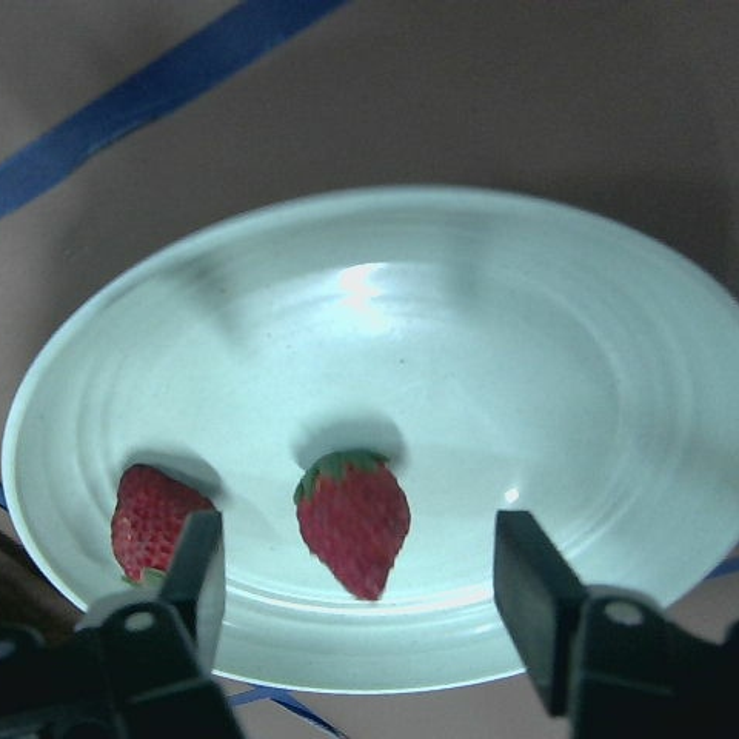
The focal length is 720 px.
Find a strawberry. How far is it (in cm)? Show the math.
Location: (353, 511)
Edge pixels: (323, 457), (386, 577)
Size in pixels = √((386 - 323)² + (577 - 457)²) = 136 px
Physical size ≈ 3.7 cm
Distance from the camera = focal length · physical size / size in pixels = 720 · 3.7 / 136 = 19.6 cm
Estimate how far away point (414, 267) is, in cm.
15.5
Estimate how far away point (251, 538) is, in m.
0.23
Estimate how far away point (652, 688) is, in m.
0.08
